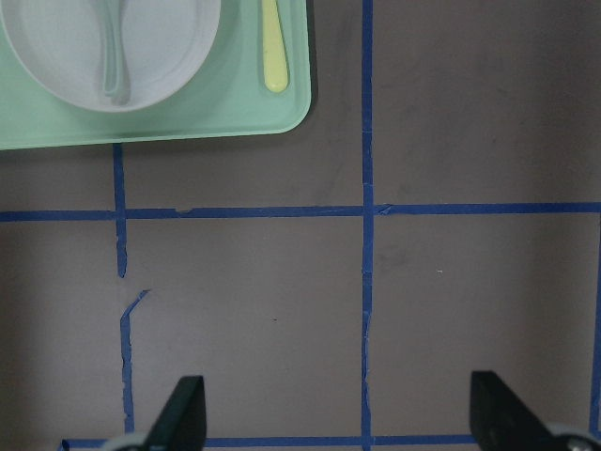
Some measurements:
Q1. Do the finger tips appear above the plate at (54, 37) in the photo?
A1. no

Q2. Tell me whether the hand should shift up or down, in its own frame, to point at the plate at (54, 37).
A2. up

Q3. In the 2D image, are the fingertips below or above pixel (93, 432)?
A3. above

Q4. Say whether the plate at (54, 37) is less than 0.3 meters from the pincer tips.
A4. no

